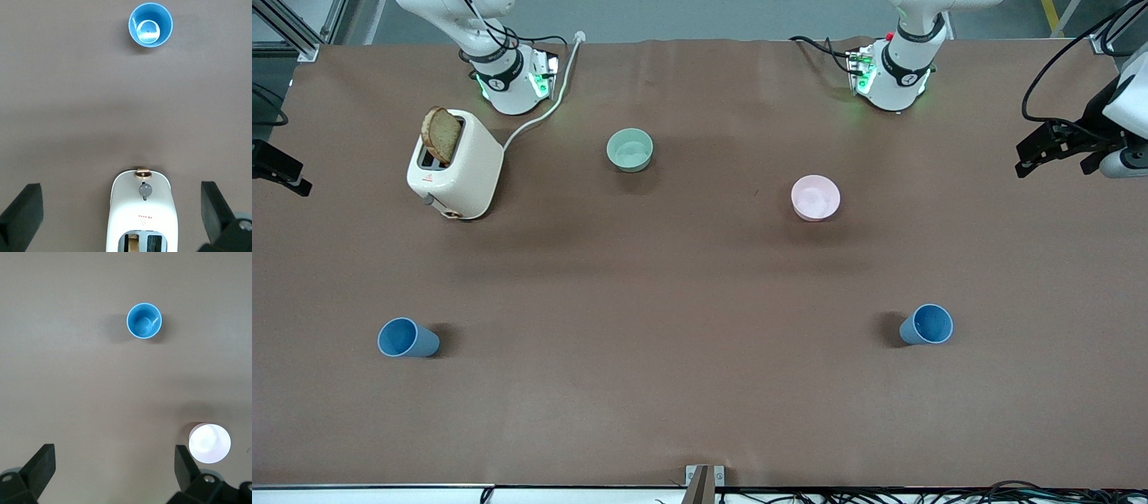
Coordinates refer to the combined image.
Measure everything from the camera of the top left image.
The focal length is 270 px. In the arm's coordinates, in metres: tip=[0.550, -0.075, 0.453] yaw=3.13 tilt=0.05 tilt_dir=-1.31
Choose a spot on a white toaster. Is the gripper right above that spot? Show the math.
White toaster: at (141, 216)
Spot straight below the gripper: (135, 101)
Error right in the picture ≈ 0.011 m
Error up in the picture ≈ -0.191 m
Picture right, in the arm's axes = (cos(yaw), sin(yaw)) = (cos(3.13), sin(3.13)) = (-1.000, 0.012)
Picture up, in the arm's axes = (-sin(yaw), cos(yaw)) = (-0.012, -1.000)
Move = error right × picture right + error up × picture up = 0.011 × (-1.000, 0.012) + (-0.191) × (-0.012, -1.000) = (-0.009, 0.191) m
Target = tip + move = (0.550, -0.075) + (-0.009, 0.191) = (0.541, 0.116) m
Distance to move = √((-0.009)² + 0.191²) = 0.191 m
Lined up (within 0.02 m)? 0.191 ≥ 0.02, so no
